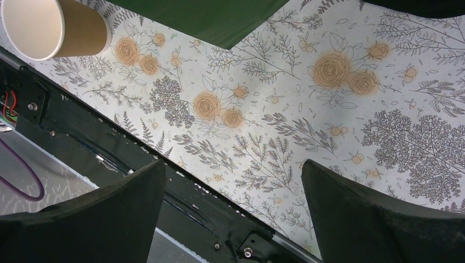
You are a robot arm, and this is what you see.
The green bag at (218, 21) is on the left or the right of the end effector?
left
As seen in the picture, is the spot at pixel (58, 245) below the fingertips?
yes
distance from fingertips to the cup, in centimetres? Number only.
27
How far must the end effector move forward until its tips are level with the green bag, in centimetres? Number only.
12
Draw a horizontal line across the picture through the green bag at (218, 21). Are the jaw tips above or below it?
below
